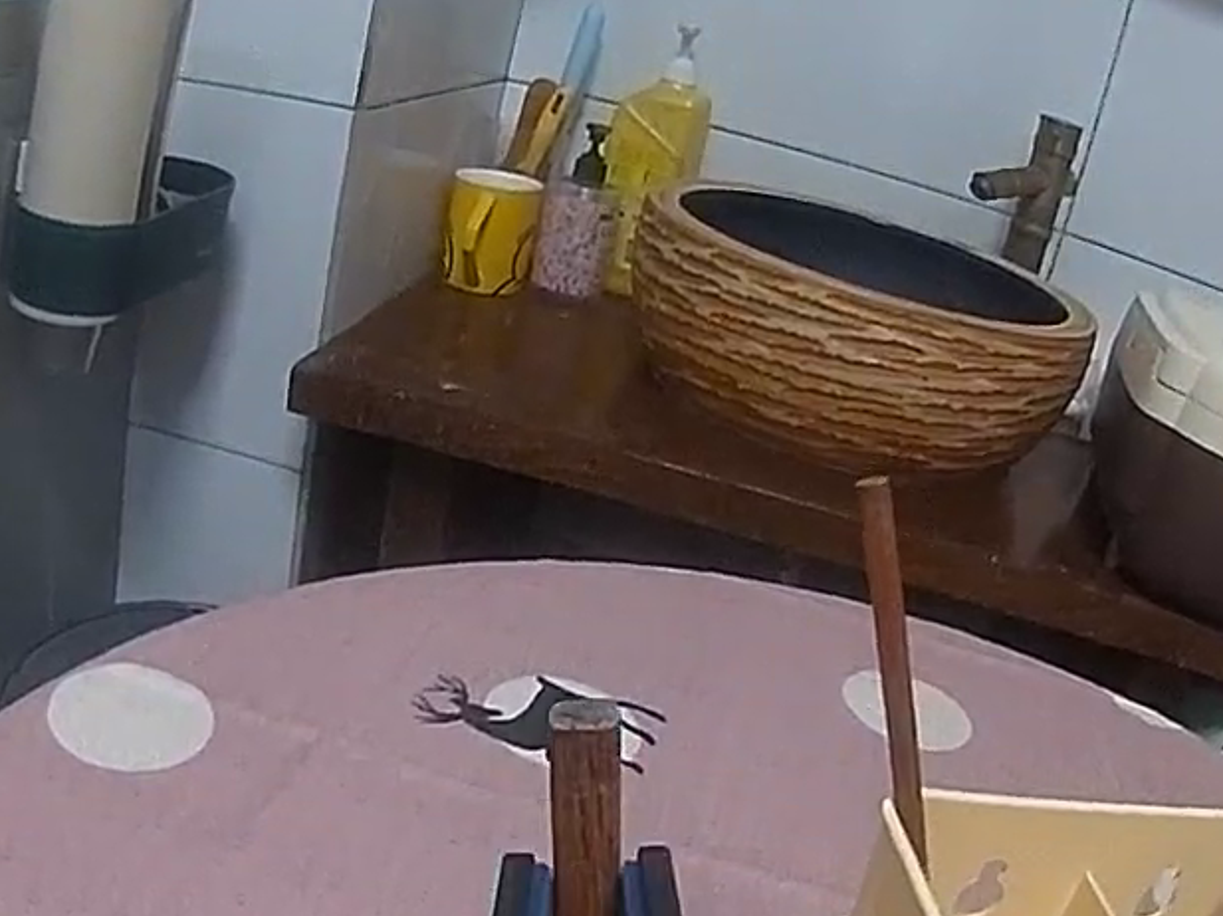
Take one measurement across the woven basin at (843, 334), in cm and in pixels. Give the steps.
Physical size ≈ 34.7 cm
Opposite edges: (632, 271), (1066, 406)
Apparent size = √((1066 - 632)² + (406 - 271)²) = 455 px
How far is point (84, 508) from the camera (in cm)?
95.2
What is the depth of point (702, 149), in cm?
115.6
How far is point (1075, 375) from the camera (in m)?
0.879
